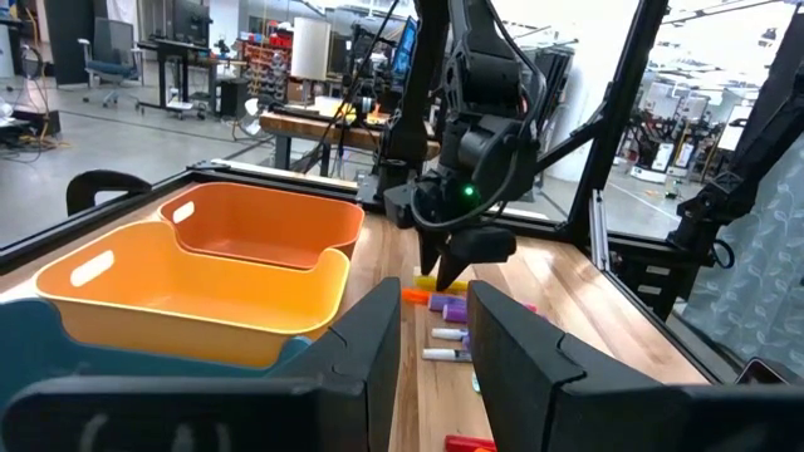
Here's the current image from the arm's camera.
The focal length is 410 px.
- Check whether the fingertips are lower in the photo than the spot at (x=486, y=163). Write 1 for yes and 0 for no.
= 1
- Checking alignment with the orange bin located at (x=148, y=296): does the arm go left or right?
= left
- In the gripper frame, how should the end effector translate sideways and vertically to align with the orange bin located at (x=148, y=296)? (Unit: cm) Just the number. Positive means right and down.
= -26.6, 14.5
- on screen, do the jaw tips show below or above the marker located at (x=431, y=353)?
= above
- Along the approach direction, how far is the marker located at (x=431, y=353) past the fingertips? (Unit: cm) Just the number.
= 25.1
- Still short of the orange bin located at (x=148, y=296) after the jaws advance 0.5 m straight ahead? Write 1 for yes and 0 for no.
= 0
